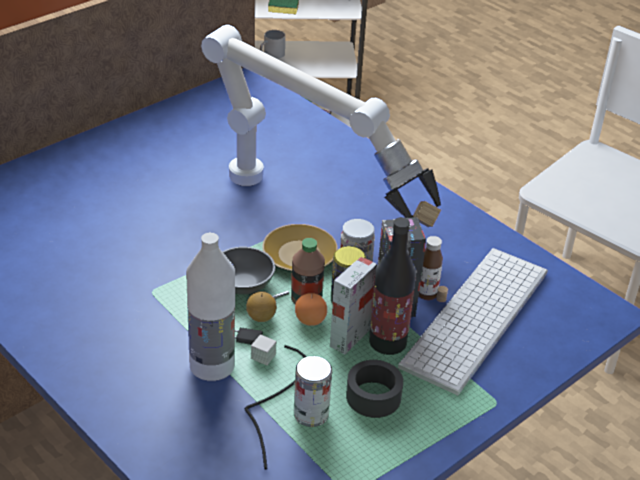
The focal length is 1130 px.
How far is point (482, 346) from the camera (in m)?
2.220
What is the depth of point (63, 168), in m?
2.654
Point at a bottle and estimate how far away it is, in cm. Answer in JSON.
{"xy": [393, 294], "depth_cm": 211.5}
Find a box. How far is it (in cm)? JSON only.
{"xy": [352, 305], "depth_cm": 213.9}
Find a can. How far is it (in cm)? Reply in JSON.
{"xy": [312, 391], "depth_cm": 199.4}
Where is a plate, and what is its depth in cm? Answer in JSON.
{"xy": [290, 242], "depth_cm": 246.8}
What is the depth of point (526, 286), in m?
2.369
